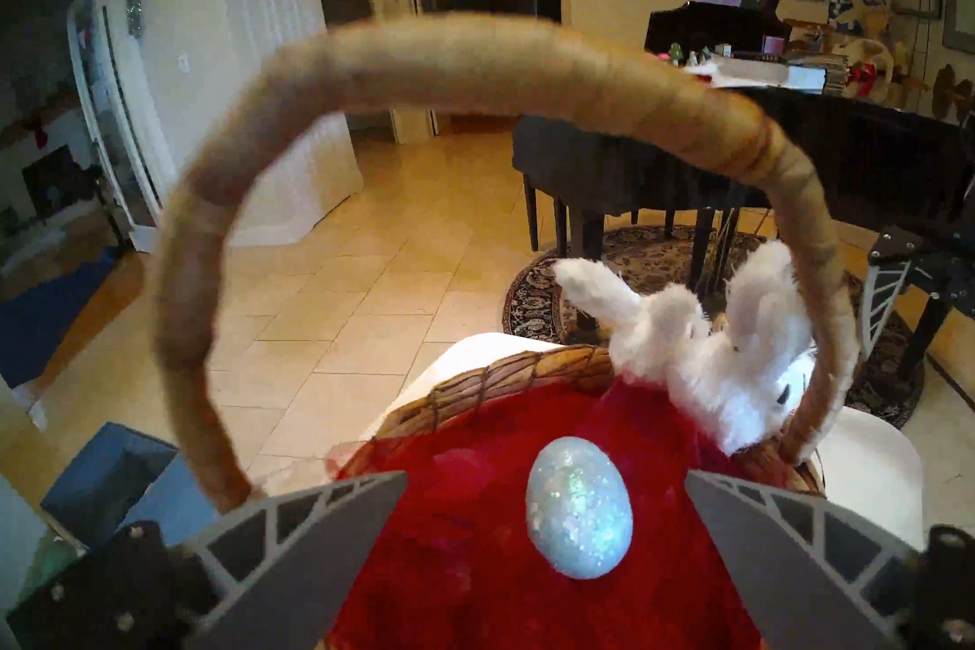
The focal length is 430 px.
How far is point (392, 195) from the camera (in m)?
3.140
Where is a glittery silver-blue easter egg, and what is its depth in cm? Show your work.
Location: (579, 511)
Edge pixels: (579, 438), (579, 578)
Apparent span = 578 - 438 = 140 px
Real span: about 5.2 cm
Depth = focal length * real span / apparent span = 430 * 5.2 / 140 = 16.0 cm
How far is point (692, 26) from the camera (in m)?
1.173
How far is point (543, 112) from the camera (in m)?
0.071
